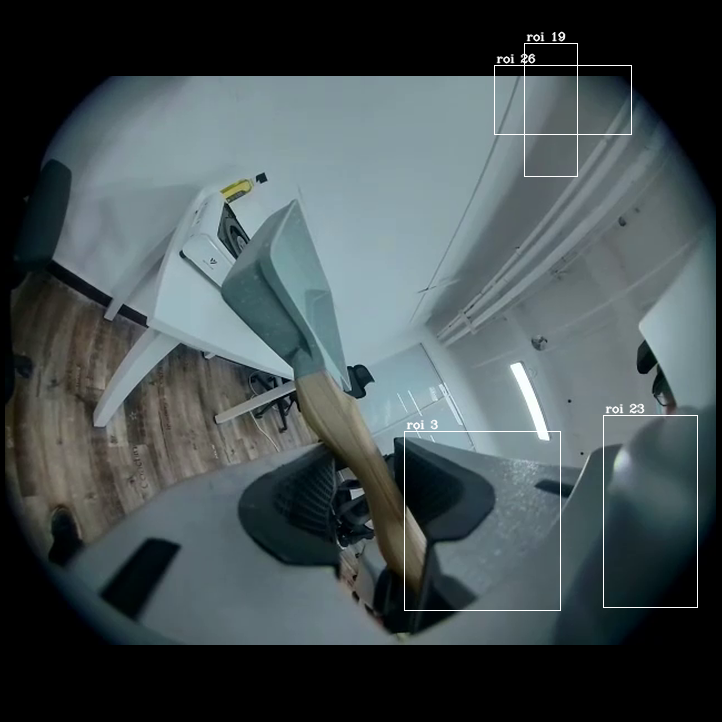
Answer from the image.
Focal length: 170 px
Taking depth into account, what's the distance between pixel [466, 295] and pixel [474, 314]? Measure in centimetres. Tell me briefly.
Around 76 cm.
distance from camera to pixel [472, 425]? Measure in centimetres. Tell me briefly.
280 cm, roughly.
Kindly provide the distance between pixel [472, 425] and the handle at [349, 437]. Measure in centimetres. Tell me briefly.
Roughly 366 cm.
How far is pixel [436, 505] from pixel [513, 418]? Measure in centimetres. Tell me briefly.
About 384 cm.
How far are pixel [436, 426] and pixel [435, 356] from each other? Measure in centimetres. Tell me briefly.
Roughly 133 cm in a straight line.
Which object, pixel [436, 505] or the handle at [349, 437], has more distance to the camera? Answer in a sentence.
It's the handle at [349, 437].
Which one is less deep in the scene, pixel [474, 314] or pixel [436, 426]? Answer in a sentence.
Pixel [474, 314] is closest.
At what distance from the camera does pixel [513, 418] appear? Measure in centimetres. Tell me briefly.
Depth: 245 cm.
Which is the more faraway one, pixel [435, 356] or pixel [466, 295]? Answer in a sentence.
My answer is pixel [435, 356].
